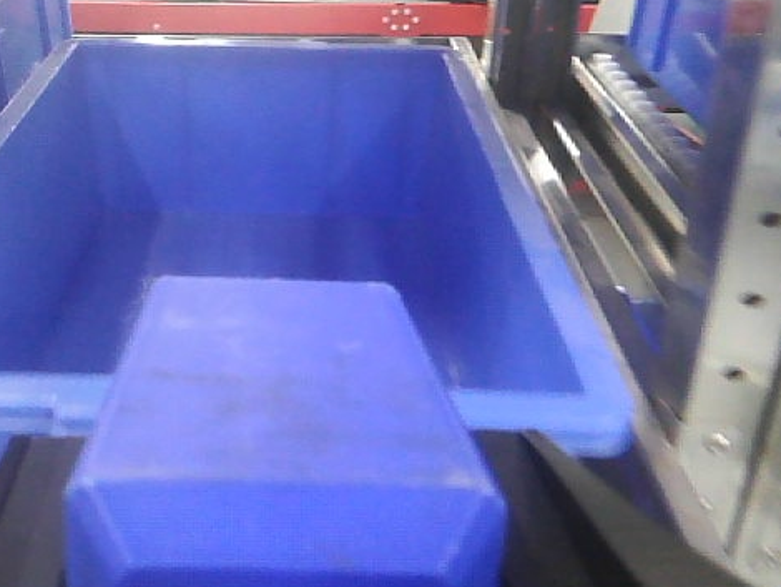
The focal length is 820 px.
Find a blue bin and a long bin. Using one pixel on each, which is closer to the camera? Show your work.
Blue bin: at (286, 509), depth ≈ 7.2 cm
Long bin: at (143, 160), depth ≈ 78.6 cm
Depths: 7.2 < 78.6
Closer to the camera: blue bin
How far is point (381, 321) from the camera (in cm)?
10.7
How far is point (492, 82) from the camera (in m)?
1.032
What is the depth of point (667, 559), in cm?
7.8
